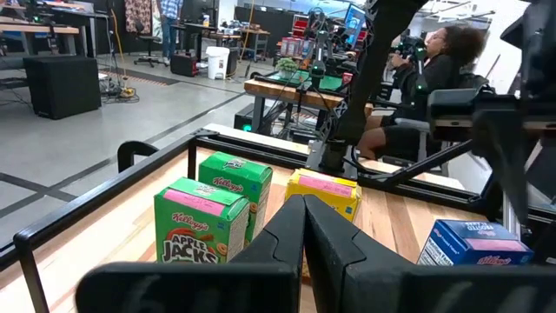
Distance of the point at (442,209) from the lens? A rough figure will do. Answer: Roughly 0.63 metres
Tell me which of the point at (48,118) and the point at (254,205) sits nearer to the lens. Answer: The point at (254,205)
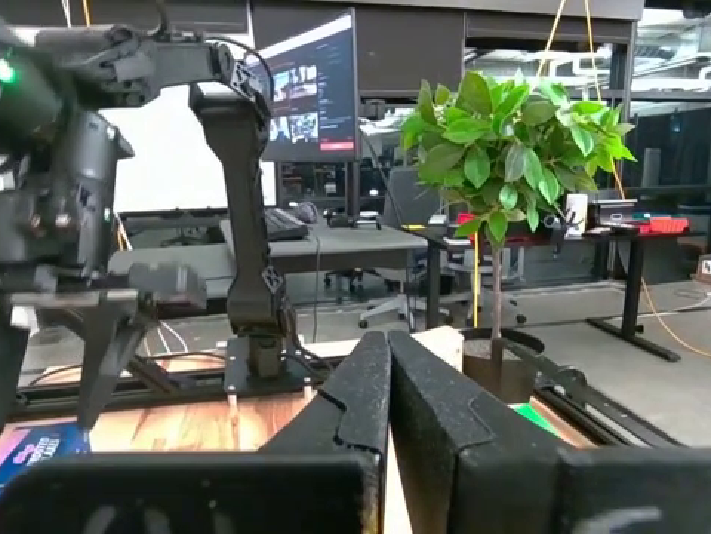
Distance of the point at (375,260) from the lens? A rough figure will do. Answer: Roughly 1.16 metres
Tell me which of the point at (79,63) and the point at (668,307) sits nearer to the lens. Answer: The point at (79,63)
